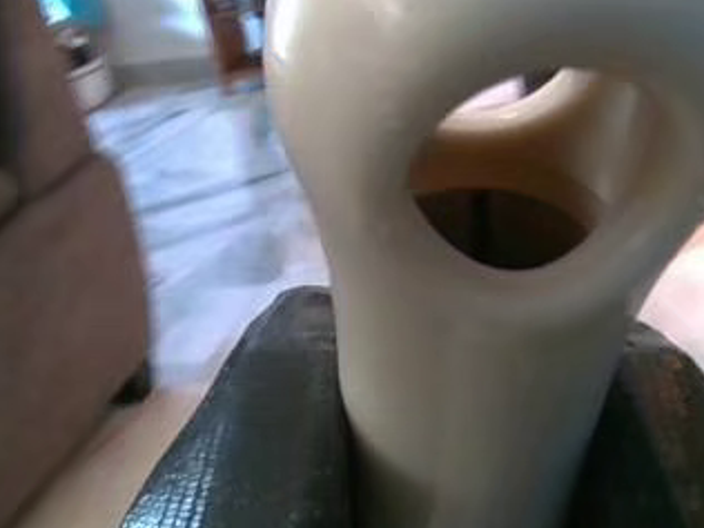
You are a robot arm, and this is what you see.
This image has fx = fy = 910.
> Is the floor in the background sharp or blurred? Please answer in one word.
Blurred
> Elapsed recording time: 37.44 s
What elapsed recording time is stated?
The stated elapsed recording time is 37.44 s.
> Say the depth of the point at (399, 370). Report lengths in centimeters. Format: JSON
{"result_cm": 6.4}
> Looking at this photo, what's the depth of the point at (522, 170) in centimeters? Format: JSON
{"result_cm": 6.8}
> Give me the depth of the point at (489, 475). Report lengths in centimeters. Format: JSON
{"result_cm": 6.8}
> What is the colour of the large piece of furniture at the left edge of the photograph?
The furniture at the left edge is brown.
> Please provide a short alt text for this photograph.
A close-up view of a smooth, glossy object with a rounded opening in an indoor room.
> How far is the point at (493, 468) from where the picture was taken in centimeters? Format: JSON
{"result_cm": 6.8}
